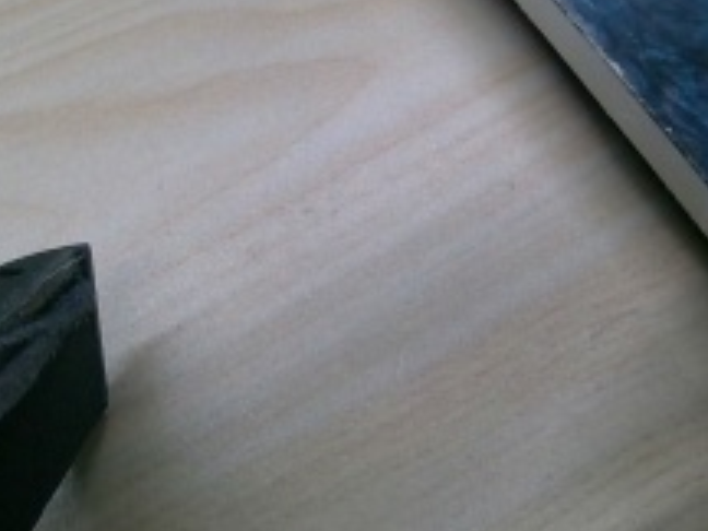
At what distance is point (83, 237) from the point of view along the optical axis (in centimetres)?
10.7

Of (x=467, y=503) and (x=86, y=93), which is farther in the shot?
(x=86, y=93)

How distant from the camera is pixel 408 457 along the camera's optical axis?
9.2 cm

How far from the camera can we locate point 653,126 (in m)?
0.093

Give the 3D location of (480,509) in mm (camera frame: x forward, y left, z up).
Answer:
(89, -16, -30)

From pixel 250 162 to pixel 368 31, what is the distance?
1.32 inches

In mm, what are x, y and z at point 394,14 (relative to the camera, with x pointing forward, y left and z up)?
(126, -7, 45)

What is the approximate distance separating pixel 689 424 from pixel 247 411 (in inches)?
2.29

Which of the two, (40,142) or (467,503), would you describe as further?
(40,142)

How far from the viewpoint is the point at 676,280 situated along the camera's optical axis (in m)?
0.103

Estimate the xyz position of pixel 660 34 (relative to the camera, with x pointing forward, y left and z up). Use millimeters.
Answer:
(98, -43, 32)

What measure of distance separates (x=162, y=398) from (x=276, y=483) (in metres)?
0.019

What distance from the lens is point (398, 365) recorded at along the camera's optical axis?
0.098 metres

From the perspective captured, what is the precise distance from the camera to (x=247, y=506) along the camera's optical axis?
3.55 inches

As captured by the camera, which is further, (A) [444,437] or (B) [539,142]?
(B) [539,142]

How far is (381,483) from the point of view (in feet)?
0.298

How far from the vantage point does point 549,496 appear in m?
0.090

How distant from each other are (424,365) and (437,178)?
0.030 metres

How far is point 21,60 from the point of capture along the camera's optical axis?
12.3 centimetres

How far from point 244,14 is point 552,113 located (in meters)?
0.057
